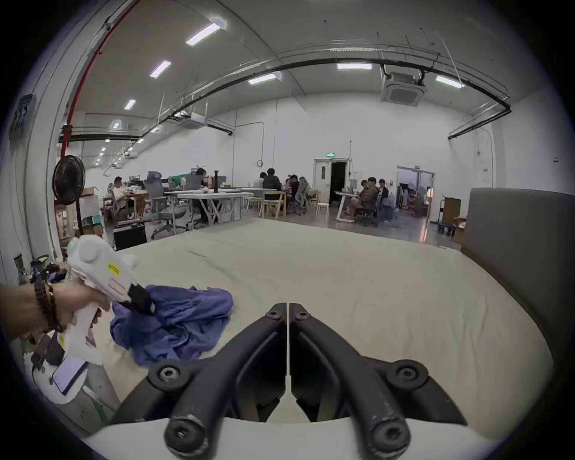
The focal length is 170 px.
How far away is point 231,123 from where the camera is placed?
26.140 ft

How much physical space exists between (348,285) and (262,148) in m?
8.320

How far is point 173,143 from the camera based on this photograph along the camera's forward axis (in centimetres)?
858.9

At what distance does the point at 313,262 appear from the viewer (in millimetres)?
728

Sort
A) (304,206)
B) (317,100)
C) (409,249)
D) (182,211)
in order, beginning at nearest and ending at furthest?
(409,249) < (182,211) < (304,206) < (317,100)

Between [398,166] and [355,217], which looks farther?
[398,166]

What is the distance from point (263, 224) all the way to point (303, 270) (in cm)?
83.8

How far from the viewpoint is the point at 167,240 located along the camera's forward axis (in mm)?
852

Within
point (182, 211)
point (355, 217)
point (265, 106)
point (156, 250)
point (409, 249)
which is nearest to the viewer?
point (156, 250)

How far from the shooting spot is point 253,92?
6.095 m

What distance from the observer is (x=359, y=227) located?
3896 mm

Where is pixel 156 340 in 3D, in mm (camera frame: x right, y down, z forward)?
(-271, 228, 233)

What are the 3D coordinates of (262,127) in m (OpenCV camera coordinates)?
(-1.232, -5.069, 7.383)

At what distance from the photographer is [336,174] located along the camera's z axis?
671.3cm

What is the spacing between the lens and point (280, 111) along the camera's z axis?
6.878 meters

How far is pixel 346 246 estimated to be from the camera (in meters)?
0.959

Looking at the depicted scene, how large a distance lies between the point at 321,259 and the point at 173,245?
30.45 inches

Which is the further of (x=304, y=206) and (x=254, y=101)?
(x=254, y=101)

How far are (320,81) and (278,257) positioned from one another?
7.523 m

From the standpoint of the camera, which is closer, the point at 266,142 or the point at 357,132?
the point at 357,132

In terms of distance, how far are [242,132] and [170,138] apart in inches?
212.45

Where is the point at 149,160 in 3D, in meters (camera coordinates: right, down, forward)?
(-9.056, -4.588, 8.180)

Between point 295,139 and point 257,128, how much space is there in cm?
221.7
